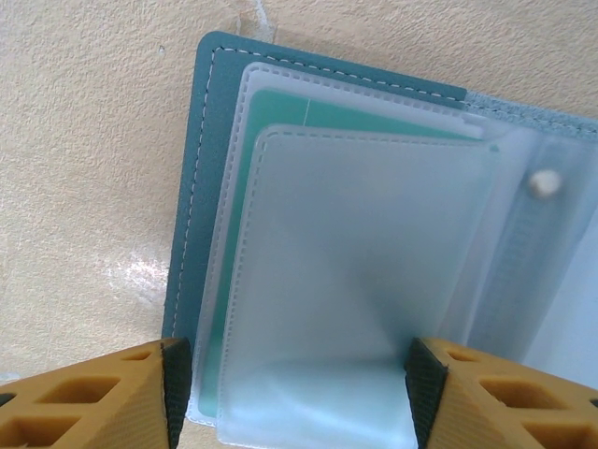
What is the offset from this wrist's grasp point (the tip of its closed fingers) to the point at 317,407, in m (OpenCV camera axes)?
(0.005, 0.014, 0.001)

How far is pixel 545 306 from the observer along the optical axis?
0.281ft

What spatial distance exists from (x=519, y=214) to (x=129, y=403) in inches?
3.44

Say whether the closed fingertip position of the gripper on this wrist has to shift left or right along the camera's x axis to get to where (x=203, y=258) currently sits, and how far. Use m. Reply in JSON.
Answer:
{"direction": "left", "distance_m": 0.024}

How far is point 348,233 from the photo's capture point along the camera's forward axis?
8.2cm

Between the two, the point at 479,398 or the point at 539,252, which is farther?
the point at 539,252

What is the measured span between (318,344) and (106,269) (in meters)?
0.063

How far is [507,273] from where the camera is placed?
0.279ft

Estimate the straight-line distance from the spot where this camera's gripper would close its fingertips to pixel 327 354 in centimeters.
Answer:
0.8

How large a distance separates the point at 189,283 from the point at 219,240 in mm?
16

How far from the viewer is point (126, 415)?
0.062 metres

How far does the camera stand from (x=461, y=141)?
0.254ft

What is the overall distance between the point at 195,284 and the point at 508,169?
0.078 m

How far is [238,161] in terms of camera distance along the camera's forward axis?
83mm

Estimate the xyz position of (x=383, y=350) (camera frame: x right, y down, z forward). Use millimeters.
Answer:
(22, 32, 91)

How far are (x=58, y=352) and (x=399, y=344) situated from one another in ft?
0.335

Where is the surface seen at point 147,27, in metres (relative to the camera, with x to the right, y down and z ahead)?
(-0.035, -0.046, 0.086)

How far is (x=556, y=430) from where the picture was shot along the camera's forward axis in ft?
0.189

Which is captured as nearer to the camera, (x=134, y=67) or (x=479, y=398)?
(x=479, y=398)

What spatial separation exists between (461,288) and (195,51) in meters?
0.084

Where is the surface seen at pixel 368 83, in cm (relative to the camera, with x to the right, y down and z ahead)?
(1.5, -2.9, 7.7)

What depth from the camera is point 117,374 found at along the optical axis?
72 mm

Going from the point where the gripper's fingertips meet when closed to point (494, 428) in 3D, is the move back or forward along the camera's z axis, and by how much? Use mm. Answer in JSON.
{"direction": "back", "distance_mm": 39}

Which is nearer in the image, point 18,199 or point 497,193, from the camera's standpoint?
point 497,193

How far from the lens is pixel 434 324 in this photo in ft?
0.296
